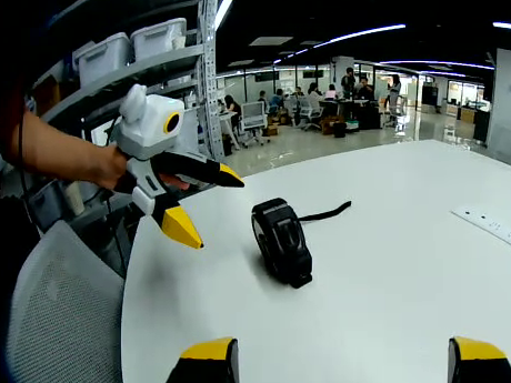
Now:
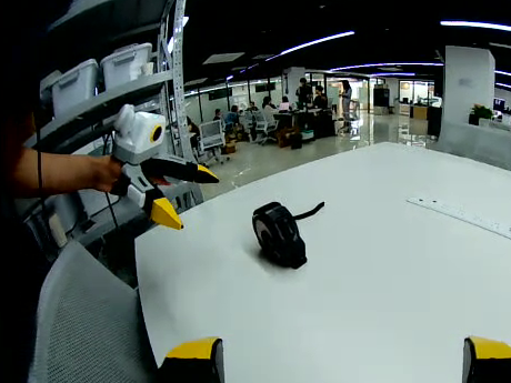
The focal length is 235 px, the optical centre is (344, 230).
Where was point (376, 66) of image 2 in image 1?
[426, 63]
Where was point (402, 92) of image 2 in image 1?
[451, 93]
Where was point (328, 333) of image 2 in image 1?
out of view
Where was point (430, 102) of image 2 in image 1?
[478, 106]
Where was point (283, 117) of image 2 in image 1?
[329, 104]
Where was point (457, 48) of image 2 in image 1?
[508, 52]
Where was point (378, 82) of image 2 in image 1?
[427, 80]
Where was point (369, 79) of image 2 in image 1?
[418, 76]
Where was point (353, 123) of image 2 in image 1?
[400, 119]
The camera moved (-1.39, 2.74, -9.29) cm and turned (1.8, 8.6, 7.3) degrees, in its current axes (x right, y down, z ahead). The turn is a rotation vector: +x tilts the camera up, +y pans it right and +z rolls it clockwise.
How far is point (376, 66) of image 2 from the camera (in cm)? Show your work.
Match in image 1: (426, 63)
Lens distortion: too large to triangulate
Depth by eye ≈ 528.9 cm
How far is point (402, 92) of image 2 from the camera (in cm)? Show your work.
Match in image 1: (451, 93)
Lens distortion: too large to triangulate
Depth by eye ≈ 543.4 cm
